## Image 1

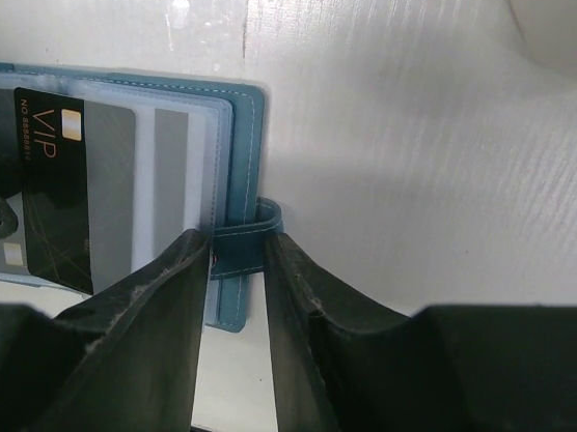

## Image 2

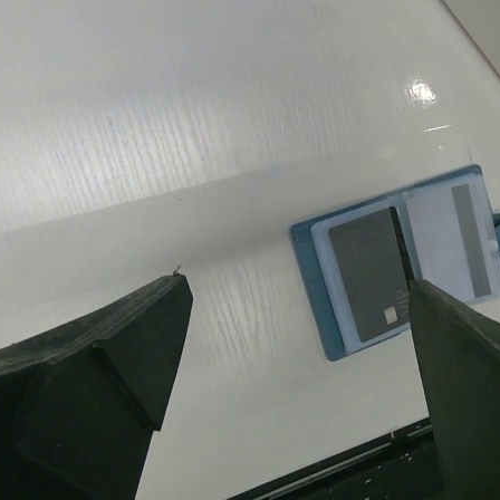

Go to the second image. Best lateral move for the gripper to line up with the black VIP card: right.
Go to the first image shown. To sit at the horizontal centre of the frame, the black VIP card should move right.
